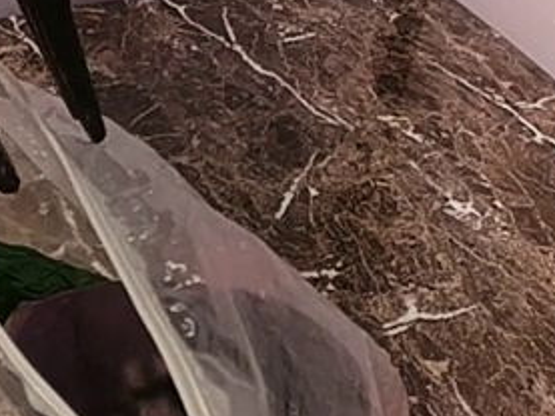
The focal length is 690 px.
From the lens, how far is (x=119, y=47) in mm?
619

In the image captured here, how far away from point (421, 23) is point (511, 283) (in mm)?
391

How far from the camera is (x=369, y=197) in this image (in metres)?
0.494

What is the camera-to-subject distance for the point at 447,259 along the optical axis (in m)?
0.457

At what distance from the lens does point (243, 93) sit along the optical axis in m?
0.578

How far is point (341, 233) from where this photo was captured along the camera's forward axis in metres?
0.461

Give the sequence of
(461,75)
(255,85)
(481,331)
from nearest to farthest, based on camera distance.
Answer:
(481,331)
(255,85)
(461,75)

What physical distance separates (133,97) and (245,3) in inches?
8.74

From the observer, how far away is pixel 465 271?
0.451 meters

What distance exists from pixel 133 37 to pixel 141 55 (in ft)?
0.130

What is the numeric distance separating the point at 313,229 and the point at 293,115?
5.33 inches

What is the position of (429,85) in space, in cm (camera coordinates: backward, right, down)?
(-63.3, 14.3, -11.8)

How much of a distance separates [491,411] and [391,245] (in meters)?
0.136

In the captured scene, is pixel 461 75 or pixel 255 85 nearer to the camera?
pixel 255 85

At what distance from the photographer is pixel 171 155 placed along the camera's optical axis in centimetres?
50.3

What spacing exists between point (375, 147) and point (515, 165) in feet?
0.405

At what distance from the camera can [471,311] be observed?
0.423 meters

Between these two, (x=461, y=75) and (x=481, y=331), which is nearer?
(x=481, y=331)

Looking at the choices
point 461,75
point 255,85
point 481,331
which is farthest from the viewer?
point 461,75

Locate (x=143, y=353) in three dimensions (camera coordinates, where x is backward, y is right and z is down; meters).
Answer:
(-0.153, -0.031, 0.033)

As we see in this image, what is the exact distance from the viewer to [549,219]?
0.507m

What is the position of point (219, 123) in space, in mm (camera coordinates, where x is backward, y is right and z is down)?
(-540, -46, -68)
